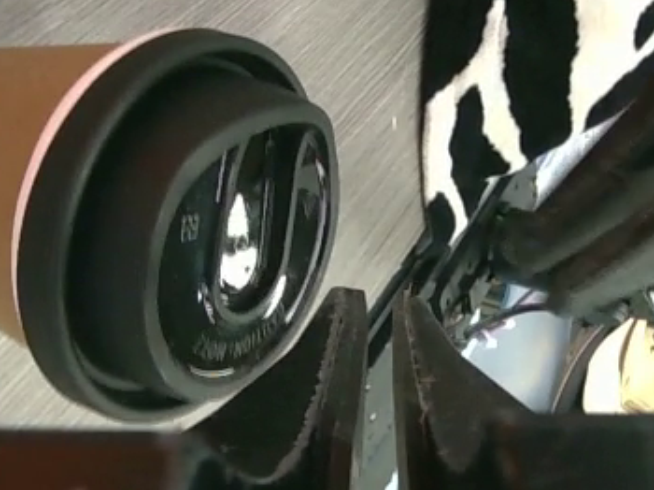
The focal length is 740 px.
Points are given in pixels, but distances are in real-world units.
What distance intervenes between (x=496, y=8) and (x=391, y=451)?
1.013 ft

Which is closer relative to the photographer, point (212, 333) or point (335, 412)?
point (335, 412)

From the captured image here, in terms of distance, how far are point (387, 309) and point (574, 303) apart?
1.118 ft

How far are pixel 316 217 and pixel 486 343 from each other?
50.1 cm

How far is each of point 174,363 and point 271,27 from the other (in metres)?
0.207

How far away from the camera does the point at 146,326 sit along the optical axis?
0.139m

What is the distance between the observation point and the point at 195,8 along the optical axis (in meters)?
0.281

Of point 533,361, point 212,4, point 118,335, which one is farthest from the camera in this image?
point 533,361

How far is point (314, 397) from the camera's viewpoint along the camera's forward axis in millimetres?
89

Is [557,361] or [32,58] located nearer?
[32,58]

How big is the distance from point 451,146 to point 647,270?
330 mm

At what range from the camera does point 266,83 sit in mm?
159

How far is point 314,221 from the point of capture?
0.182 metres

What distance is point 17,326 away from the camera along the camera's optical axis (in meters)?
0.144

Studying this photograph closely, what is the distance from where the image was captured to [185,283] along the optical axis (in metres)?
0.148

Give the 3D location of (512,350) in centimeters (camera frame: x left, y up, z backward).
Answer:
(-18.8, -10.6, -73.0)

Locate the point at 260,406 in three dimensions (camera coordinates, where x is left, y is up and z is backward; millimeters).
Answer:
(7, -18, -86)

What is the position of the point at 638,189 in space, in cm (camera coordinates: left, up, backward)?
(-6.8, 1.2, -15.5)

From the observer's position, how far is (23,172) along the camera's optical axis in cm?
13.9

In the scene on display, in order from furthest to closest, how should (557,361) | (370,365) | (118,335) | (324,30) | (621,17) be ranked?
1. (557,361)
2. (370,365)
3. (621,17)
4. (324,30)
5. (118,335)

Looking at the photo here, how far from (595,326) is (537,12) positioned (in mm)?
566

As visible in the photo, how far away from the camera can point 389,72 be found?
413 mm

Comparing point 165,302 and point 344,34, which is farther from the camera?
point 344,34
